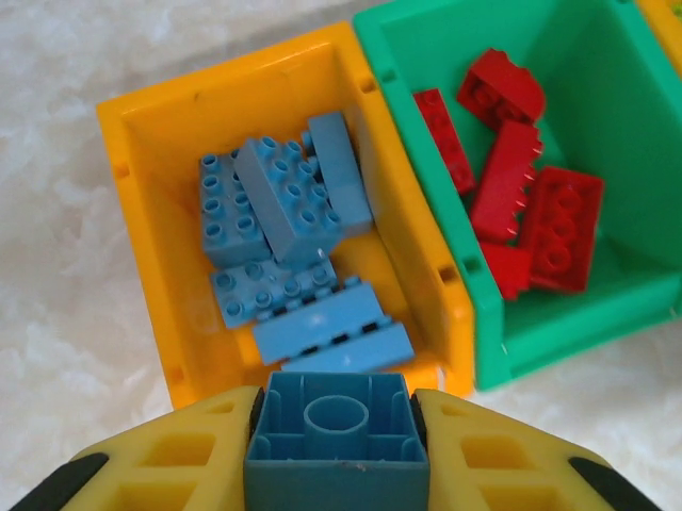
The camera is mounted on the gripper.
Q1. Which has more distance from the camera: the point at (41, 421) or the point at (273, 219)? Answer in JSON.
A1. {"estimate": "point at (41, 421)"}

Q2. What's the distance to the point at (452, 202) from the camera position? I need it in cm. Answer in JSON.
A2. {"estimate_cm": 16.8}

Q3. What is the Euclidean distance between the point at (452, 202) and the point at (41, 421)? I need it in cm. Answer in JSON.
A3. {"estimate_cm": 25.1}

